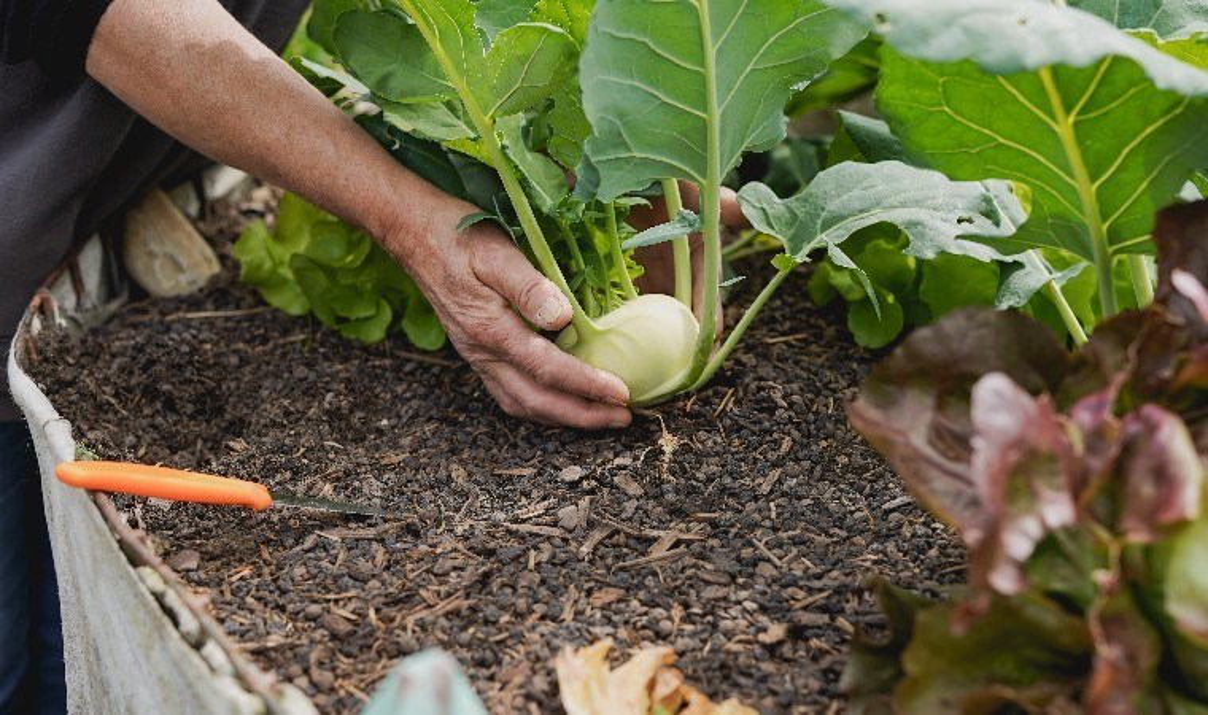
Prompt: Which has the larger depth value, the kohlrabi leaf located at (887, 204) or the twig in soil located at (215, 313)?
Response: That's the twig in soil.

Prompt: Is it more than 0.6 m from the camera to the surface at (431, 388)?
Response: Yep

